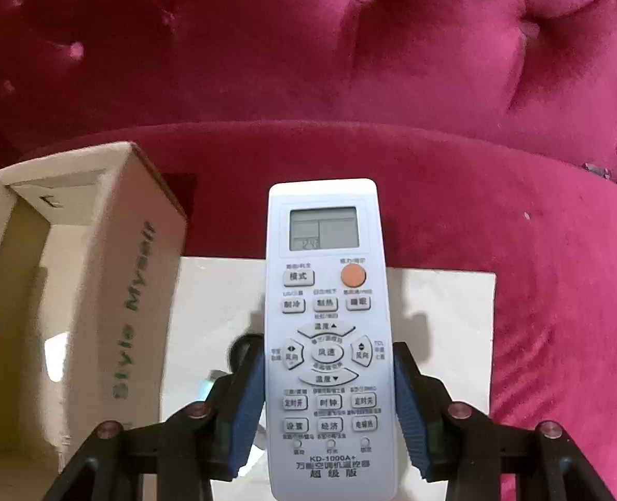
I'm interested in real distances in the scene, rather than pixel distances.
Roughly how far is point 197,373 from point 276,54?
11.82 inches

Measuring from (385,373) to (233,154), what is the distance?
277 millimetres

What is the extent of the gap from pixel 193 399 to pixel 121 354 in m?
0.071

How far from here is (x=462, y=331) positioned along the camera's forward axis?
0.718 feet

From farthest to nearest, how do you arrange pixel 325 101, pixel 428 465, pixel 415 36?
pixel 325 101 > pixel 415 36 > pixel 428 465

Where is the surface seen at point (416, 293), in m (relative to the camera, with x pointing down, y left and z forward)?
(0.033, -0.082, 0.232)

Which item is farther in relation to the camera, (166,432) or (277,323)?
(277,323)

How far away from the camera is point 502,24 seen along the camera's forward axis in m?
0.208

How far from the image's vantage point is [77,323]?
13.8 cm

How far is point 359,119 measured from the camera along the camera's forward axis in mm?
331

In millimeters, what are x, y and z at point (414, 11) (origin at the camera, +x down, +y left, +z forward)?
(-223, -92, 223)

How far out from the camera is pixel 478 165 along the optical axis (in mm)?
291

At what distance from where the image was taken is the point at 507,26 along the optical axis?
0.684ft

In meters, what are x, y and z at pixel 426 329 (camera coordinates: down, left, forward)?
(0.059, -0.087, 0.222)

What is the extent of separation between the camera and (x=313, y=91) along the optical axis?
0.309 metres

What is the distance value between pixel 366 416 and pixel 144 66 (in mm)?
393

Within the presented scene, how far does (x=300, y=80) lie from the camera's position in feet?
0.985

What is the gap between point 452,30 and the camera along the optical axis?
0.228m

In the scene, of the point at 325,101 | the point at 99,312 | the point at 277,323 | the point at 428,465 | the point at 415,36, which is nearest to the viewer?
the point at 428,465

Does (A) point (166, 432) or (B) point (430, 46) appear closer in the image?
(A) point (166, 432)

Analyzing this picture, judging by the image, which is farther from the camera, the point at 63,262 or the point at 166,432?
the point at 63,262

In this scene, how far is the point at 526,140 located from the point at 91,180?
0.451 metres

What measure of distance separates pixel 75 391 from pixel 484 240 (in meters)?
0.323
